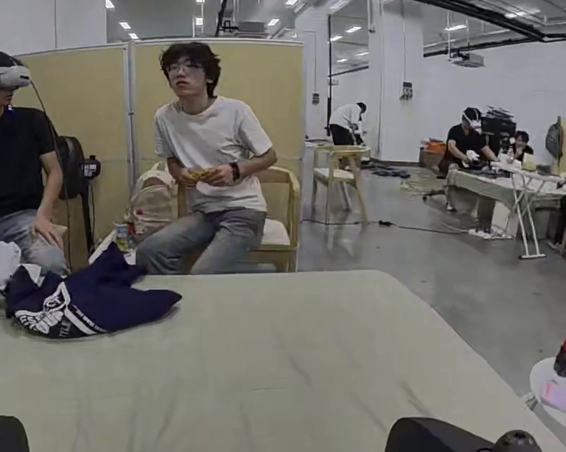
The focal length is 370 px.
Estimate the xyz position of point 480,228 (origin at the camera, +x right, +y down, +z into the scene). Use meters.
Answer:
(2.092, 0.006, 3.640)

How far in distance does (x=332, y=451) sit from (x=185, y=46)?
1.460 m

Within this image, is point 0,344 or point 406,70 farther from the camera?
point 406,70

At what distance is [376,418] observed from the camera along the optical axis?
2.000 feet

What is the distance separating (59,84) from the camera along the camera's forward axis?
1.725 metres

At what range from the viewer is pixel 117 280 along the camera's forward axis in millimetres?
947

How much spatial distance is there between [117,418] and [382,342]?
61.3cm

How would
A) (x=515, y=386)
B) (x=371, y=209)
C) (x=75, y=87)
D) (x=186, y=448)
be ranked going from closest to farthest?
(x=186, y=448) < (x=515, y=386) < (x=75, y=87) < (x=371, y=209)

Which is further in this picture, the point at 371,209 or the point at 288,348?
the point at 371,209

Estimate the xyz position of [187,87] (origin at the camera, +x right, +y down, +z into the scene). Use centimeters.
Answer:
(-36.2, -56.1, 139.4)

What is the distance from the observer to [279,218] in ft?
6.209

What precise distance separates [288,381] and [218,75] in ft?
4.135

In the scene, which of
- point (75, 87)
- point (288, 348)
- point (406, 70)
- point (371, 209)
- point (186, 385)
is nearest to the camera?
point (186, 385)

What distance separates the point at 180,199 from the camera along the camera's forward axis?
162.5cm

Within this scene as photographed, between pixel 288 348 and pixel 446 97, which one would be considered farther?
pixel 446 97

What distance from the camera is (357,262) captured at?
2.683 metres

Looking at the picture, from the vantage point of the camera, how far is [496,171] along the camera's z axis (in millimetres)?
3896

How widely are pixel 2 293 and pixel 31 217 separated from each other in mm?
542

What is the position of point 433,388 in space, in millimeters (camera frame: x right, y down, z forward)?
(323, 325, 692)

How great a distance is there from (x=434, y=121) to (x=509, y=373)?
24.228 ft

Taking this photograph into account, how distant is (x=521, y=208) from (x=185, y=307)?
3544 mm

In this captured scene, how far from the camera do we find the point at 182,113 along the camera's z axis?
1512 mm

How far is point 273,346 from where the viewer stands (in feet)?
2.672
